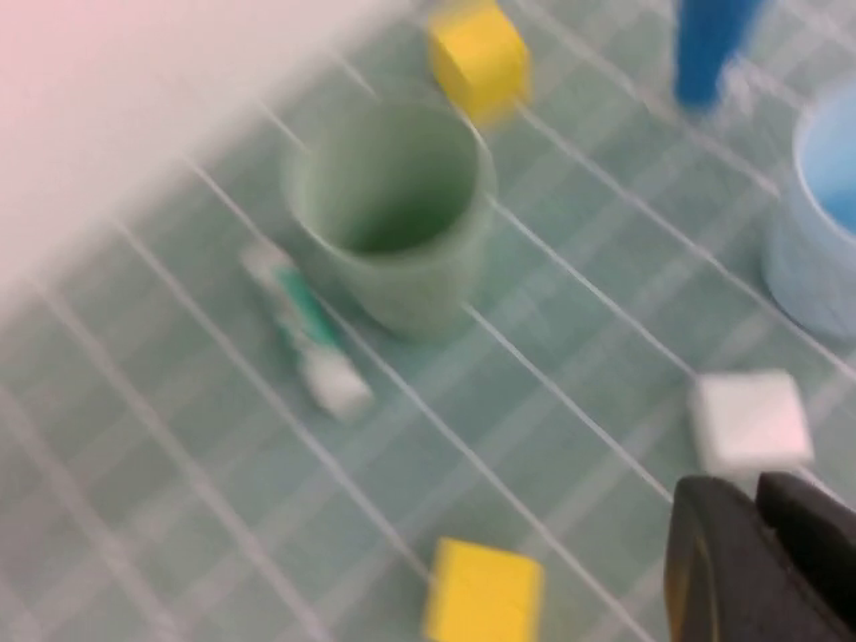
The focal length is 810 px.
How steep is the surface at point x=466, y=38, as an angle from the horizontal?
5°
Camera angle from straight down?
27°
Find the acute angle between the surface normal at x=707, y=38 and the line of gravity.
85°
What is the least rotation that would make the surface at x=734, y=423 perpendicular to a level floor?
89°
